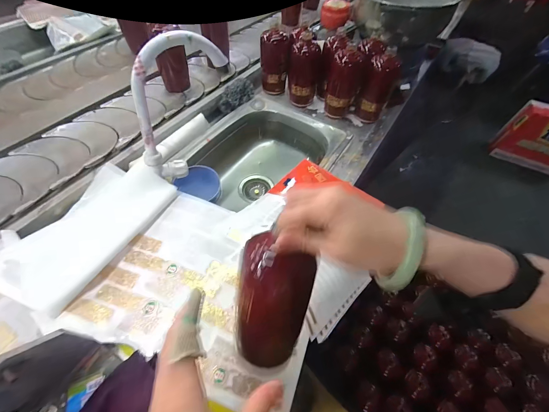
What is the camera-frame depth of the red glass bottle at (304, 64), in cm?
71.9
